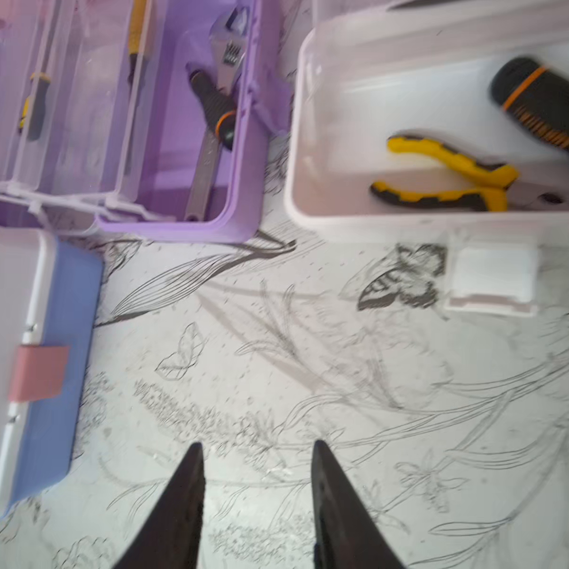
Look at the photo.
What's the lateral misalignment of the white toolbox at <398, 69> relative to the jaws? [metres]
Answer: right 0.124 m
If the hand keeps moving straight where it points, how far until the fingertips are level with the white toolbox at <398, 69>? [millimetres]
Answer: about 272 mm
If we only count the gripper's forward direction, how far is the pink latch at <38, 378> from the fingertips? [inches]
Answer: about 7.4 in
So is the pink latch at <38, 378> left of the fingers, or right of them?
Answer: left
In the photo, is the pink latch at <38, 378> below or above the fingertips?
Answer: above
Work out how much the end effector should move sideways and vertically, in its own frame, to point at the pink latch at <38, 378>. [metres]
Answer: left 0.228 m, then down 0.144 m
